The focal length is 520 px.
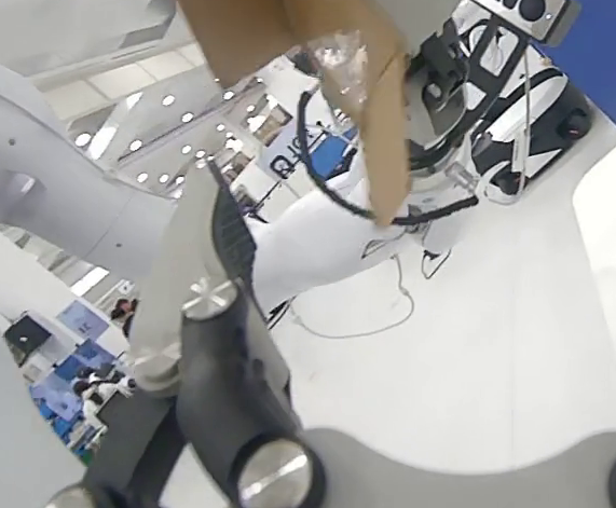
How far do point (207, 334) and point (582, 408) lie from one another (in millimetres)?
1378

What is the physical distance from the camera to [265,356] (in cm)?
9.2

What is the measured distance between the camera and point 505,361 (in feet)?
5.336

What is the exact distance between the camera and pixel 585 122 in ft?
7.437

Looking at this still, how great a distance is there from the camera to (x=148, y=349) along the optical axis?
3.95 inches

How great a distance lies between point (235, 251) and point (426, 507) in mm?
67

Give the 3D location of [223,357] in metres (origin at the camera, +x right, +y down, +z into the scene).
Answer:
(-0.011, 0.015, 0.089)

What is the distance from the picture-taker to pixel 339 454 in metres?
0.069

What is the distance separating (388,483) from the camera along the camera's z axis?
0.065 metres

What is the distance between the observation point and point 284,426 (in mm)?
77

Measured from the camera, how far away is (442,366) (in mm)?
1945

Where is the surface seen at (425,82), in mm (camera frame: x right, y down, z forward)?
(60, -85, 251)

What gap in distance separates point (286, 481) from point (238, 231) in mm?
65

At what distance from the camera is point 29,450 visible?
0.416 m

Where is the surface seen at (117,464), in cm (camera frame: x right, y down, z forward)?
(-2.7, 3.1, 9.4)
